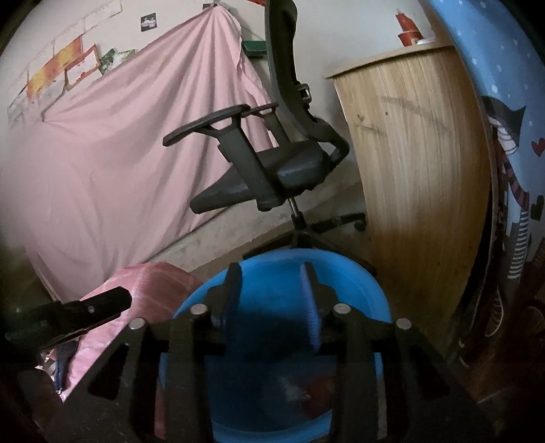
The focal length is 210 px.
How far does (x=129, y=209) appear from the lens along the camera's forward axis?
0.955m

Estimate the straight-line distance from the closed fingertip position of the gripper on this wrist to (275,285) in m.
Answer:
0.202

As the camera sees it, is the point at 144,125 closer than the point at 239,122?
No

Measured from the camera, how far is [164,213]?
102.7cm

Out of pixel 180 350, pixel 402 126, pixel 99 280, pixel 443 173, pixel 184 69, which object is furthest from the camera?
pixel 99 280

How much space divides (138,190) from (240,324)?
96.8cm

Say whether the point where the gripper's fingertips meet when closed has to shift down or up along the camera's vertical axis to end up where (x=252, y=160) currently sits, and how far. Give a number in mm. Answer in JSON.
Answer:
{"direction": "up", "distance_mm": 163}

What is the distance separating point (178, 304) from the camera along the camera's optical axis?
302 mm

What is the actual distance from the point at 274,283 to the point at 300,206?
1027 mm

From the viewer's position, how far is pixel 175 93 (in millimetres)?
867

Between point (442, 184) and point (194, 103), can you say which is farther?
point (194, 103)

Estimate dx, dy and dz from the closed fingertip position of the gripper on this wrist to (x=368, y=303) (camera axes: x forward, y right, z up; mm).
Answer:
(48, 98, -49)

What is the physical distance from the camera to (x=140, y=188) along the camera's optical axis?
0.950 meters

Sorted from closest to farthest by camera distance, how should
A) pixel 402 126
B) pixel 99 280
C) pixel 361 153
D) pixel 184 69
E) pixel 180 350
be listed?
pixel 180 350 → pixel 402 126 → pixel 361 153 → pixel 184 69 → pixel 99 280

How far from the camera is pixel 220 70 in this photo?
2.864 feet

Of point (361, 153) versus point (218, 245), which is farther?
point (218, 245)

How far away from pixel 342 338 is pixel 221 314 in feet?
0.155

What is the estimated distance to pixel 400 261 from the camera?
55.2 cm

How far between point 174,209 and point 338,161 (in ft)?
2.760

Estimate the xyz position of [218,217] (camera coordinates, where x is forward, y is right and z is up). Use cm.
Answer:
(117.9, -28.9, -0.1)

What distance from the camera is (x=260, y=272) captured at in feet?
1.026

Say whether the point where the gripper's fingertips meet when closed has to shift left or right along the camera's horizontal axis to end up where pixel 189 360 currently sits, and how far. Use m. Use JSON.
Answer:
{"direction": "left", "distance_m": 0.026}

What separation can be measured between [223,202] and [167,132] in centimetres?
65.6

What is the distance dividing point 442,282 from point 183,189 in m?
1.144

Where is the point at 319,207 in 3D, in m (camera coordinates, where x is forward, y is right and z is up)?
(1.322, 0.330, 0.065)

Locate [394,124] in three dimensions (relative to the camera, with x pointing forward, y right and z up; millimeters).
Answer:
(365, 276, 203)

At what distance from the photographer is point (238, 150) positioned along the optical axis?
1.461 feet
